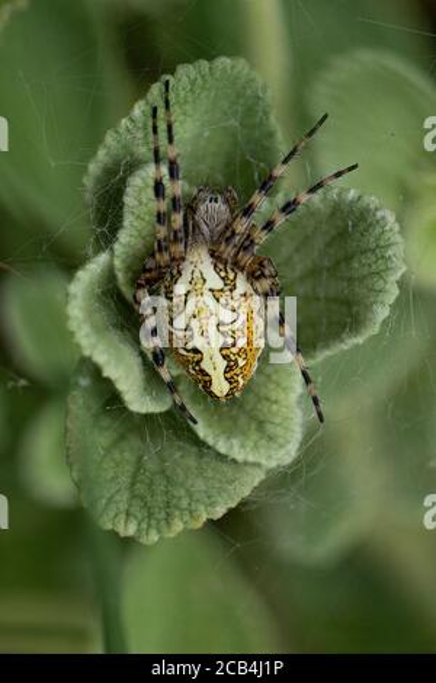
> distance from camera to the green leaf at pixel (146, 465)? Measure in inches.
about 3.3 in
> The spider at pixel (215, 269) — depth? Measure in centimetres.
about 8.7 cm
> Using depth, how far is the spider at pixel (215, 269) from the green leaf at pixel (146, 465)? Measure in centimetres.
about 1.4 cm
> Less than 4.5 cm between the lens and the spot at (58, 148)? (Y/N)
N
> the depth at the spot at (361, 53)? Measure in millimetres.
about 97 mm
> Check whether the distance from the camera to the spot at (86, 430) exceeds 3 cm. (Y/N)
Y
